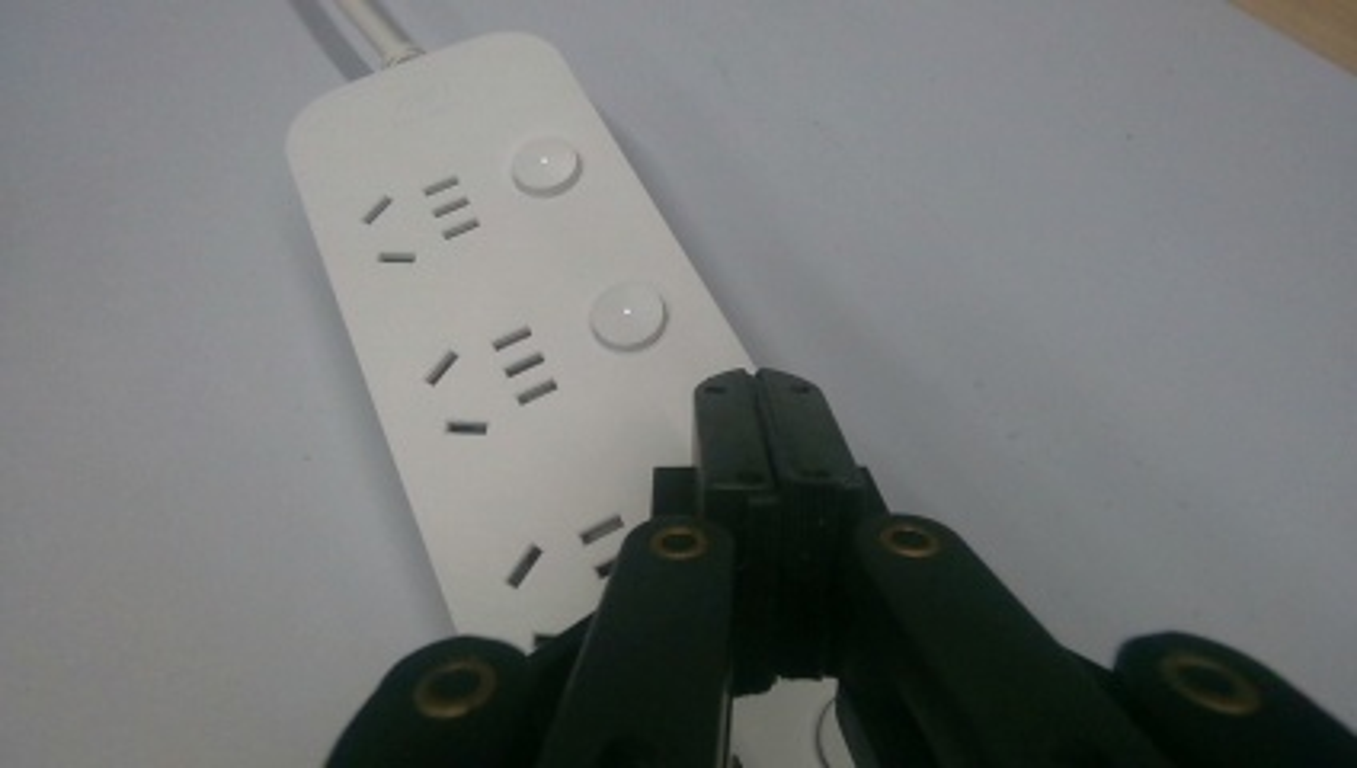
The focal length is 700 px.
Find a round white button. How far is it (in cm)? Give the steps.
Pixel: (628, 315)
Edge pixels: (590, 318), (664, 318)
Apparent size = 664 − 590 = 74 px
True size ≈ 1.4 cm
Distance from the camera = focal length × true size ÷ apparent size = 700 × 1.4 ÷ 74 = 13.2 cm
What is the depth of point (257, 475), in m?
0.16
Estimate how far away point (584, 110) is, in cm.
15.8
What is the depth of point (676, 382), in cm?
13.1
